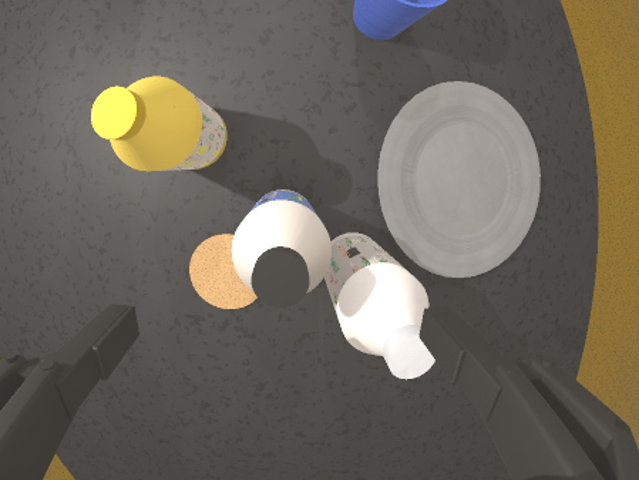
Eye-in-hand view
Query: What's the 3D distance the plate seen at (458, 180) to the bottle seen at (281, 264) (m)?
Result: Around 0.269 m
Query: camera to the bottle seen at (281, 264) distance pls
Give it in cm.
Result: Around 16.5 cm
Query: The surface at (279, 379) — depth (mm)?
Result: Around 388 mm
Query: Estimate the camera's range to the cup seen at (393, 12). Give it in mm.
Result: Around 229 mm
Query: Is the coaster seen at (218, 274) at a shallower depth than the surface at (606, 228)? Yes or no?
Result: Yes
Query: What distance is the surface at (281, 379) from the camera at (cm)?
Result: Around 38.8 cm
